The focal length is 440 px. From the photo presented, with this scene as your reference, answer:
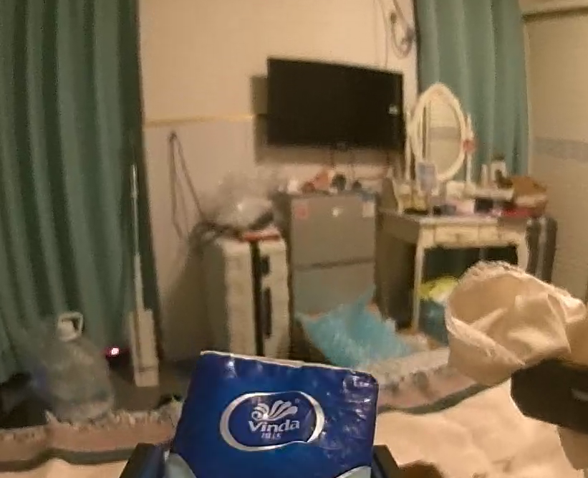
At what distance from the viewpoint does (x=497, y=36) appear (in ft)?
7.736

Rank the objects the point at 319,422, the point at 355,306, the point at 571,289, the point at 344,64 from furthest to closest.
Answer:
the point at 571,289 → the point at 344,64 → the point at 355,306 → the point at 319,422

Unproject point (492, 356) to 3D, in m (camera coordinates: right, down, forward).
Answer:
(0.058, 0.031, 0.117)

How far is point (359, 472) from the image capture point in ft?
0.317

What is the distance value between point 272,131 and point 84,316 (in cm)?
123.1

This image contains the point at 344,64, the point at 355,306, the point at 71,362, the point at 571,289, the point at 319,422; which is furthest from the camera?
the point at 571,289

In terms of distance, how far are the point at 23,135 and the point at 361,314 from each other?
165.9 centimetres

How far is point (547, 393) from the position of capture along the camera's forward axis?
4.27 inches

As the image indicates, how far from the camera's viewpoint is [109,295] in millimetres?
1960

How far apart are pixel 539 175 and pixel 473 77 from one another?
731mm

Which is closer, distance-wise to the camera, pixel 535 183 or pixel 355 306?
pixel 355 306

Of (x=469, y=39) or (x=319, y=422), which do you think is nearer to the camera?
(x=319, y=422)

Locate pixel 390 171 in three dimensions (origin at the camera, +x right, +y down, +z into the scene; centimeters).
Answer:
(50.4, -36.6, 228.3)

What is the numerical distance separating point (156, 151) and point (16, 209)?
2.290 feet

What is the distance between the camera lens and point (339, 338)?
1.538 meters

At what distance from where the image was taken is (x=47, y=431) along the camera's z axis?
0.423 m

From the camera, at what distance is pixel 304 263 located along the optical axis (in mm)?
1796

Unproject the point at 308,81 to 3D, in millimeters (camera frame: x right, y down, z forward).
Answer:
(77, -755, 2013)

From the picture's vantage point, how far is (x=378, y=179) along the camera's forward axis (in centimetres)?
226.5

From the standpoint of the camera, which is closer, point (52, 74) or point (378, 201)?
point (52, 74)

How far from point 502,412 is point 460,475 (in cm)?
13.6

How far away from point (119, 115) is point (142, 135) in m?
0.161

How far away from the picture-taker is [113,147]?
189.7cm
